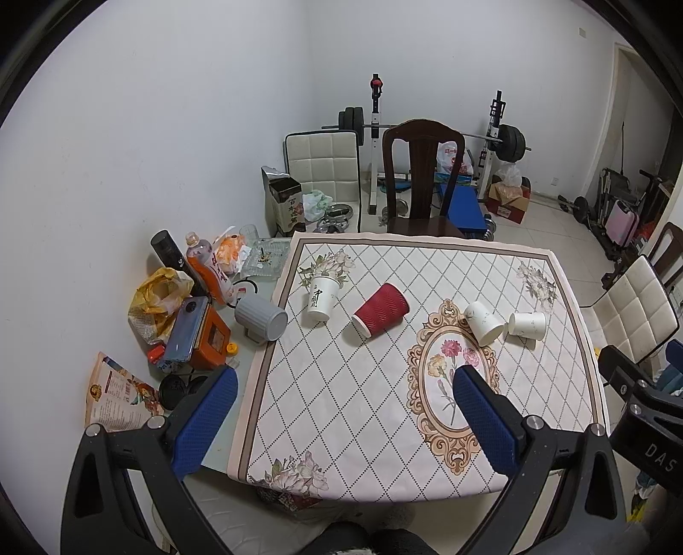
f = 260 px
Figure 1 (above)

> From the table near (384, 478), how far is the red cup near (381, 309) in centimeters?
Roughly 34.6 centimetres in a straight line.
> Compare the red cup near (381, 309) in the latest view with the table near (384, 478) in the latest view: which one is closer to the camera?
the table
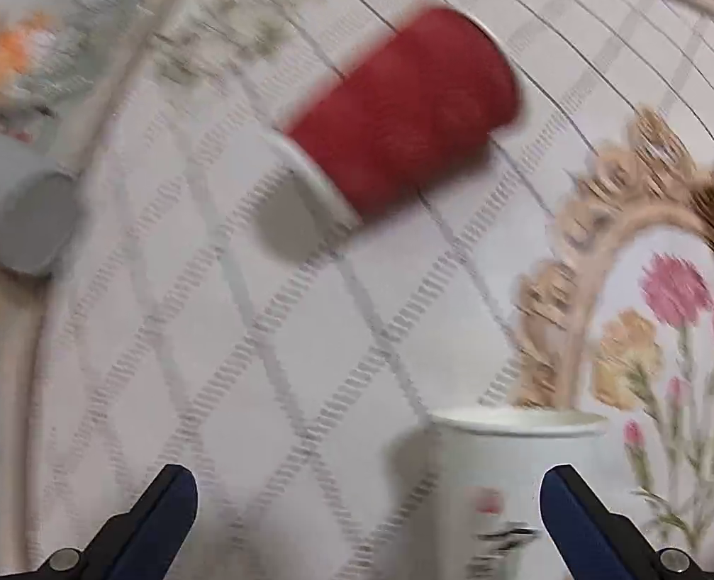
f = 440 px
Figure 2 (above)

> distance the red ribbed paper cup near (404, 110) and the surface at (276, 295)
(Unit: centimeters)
About 12.1 centimetres.
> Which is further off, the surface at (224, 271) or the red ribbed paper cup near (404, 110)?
The surface at (224, 271), I'd say.
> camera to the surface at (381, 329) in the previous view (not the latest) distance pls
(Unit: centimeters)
About 56.2 centimetres from the camera.
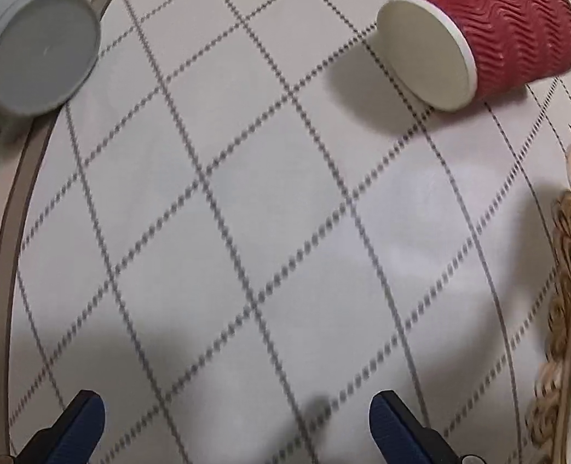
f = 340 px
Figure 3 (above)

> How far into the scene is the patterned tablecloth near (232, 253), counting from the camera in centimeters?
Roughly 14.6 centimetres.
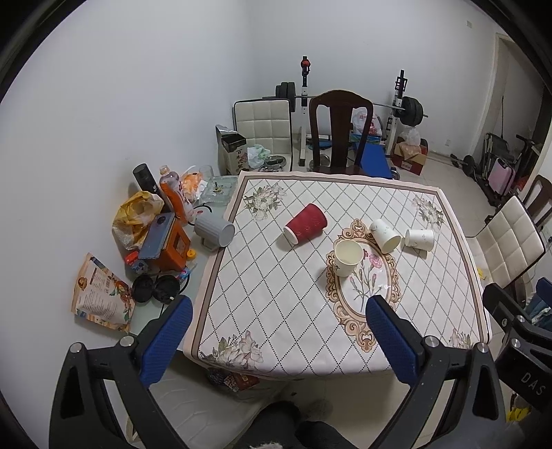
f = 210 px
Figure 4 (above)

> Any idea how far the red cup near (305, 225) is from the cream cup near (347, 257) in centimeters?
Roughly 15.4 centimetres in a straight line.
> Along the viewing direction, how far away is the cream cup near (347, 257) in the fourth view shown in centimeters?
It's about 49.6 centimetres away.
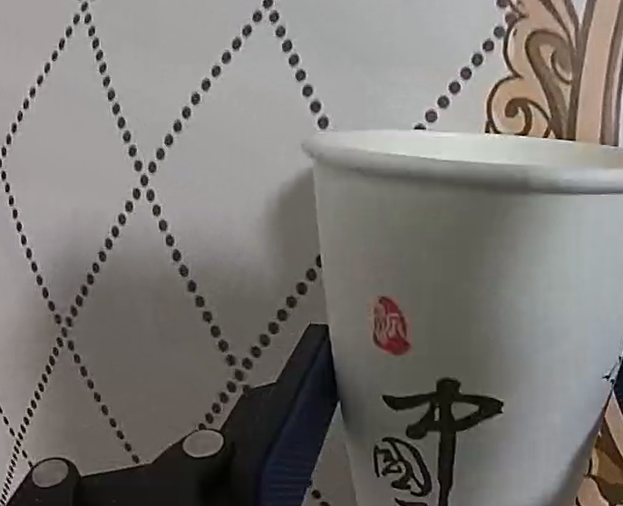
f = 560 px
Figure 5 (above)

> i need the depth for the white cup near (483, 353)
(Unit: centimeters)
About 7.9 centimetres from the camera.
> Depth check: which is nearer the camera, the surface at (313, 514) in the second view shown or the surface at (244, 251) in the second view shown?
Looks like the surface at (313, 514) in the second view shown.
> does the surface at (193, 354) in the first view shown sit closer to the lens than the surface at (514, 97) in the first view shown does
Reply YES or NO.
YES
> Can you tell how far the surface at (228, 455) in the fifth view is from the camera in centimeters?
Maybe 8.2 centimetres.
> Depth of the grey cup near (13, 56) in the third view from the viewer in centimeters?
About 10.7 centimetres from the camera.
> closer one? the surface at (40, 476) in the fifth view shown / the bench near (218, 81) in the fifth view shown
The surface at (40, 476) in the fifth view shown, it seems.
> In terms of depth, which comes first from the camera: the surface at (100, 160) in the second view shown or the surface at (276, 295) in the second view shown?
That would be the surface at (276, 295) in the second view shown.
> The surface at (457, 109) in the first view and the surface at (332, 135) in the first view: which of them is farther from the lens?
Probably the surface at (457, 109) in the first view.
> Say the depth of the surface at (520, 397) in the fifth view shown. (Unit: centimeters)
Around 8.1 centimetres.
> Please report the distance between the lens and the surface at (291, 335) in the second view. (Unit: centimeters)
23.4 centimetres, roughly.
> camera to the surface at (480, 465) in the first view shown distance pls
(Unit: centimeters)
About 37.4 centimetres from the camera.
